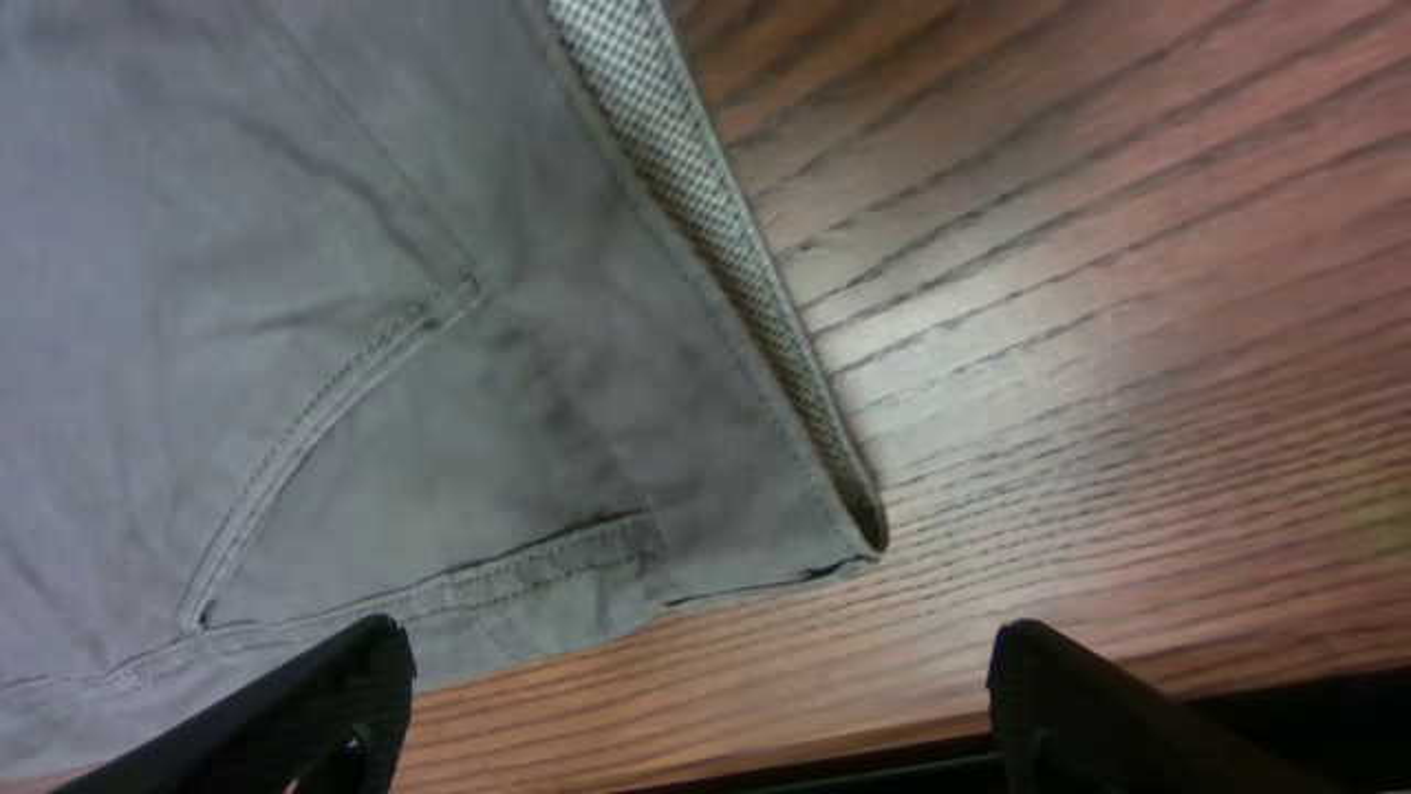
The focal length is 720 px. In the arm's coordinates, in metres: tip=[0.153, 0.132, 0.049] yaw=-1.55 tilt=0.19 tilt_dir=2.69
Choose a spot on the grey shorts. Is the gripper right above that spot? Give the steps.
Grey shorts: pixel (413, 387)
Where the gripper would land: (726, 395)
Error right in the picture ≈ -0.067 m
Error up in the picture ≈ -0.003 m
Picture right, in the arm's axes = (cos(yaw), sin(yaw)) = (cos(-1.55), sin(-1.55)) = (0.021, -1.000)
Picture up, in the arm's axes = (-sin(yaw), cos(yaw)) = (1.000, 0.021)
Move = error right * picture right + error up * picture up = -0.067 * (0.021, -1.000) + (-0.003) * (1.000, 0.021) = (-0.004, 0.067) m
Target = tip + move = (0.153, 0.132) + (-0.004, 0.067) = (0.149, 0.199) m
Distance to move = sqrt((-0.004)^2 + 0.067^2) = 0.067 m
Lined up (within 0.02 m)? 0.067 >= 0.02, so no
